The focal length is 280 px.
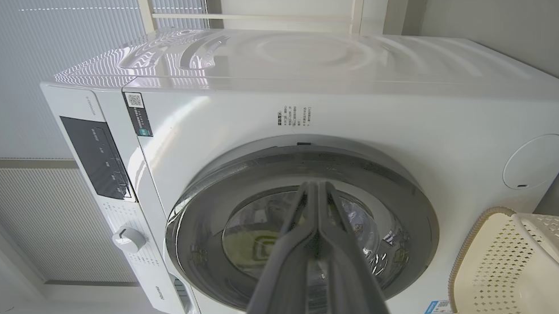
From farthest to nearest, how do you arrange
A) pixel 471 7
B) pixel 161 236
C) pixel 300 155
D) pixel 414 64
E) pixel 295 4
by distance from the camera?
1. pixel 295 4
2. pixel 471 7
3. pixel 161 236
4. pixel 414 64
5. pixel 300 155

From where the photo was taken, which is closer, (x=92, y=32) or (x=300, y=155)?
(x=300, y=155)

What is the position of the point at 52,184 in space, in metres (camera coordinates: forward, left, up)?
(1.586, 1.205, -0.146)

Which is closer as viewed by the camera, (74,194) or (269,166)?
(269,166)

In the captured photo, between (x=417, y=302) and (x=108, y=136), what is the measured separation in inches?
26.77

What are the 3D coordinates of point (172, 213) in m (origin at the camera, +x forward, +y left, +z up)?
(0.432, 0.155, -0.085)

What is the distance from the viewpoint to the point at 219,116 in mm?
368

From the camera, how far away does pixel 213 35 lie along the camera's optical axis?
58.0 cm

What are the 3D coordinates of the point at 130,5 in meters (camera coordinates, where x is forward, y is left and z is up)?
(1.084, 0.569, 0.581)

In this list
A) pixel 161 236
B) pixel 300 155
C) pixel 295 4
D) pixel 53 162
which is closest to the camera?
pixel 300 155

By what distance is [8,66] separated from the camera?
4.121ft

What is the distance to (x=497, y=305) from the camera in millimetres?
484

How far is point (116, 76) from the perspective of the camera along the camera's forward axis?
0.402 meters

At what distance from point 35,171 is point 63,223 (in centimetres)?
37.1

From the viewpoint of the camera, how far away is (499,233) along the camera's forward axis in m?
0.428

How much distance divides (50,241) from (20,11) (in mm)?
1361

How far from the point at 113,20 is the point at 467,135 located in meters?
1.294

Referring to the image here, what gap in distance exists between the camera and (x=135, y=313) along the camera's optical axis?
185.5 cm

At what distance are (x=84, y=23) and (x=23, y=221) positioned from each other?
4.350 ft

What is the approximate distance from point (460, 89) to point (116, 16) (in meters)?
1.254

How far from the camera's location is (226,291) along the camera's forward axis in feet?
1.783

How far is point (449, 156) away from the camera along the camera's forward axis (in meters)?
0.371

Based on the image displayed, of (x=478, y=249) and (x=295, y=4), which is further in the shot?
(x=295, y=4)
